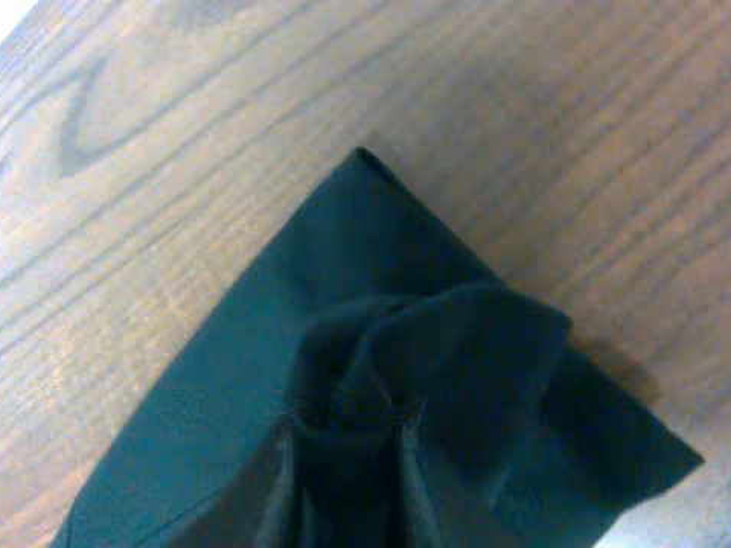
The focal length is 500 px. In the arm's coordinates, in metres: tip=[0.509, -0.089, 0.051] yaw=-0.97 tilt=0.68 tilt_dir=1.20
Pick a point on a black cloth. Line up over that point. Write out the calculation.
Black cloth: pixel (498, 443)
Going straight down, the gripper lands at: (349, 453)
Offset right in the image ~ 0.022 m
Offset up in the image ~ -0.004 m
Image right, in the arm's axes = (cos(yaw), sin(yaw)) = (cos(-0.97), sin(-0.97)) = (0.565, -0.825)
Image up, in the arm's axes = (-sin(yaw), cos(yaw)) = (0.825, 0.565)
Move = offset right * image right + offset up * image up = 0.022 * (0.565, -0.825) + (-0.004) * (0.825, 0.565) = (0.009, -0.020) m
Goal = tip + move = (0.509, -0.089) + (0.009, -0.020) = (0.518, -0.109) m
Length of the move = sqrt(0.009**2 + (-0.020)**2) = 0.022 m
Lined up to begin with (within 0.02 m)? 0.022 >= 0.02, so no
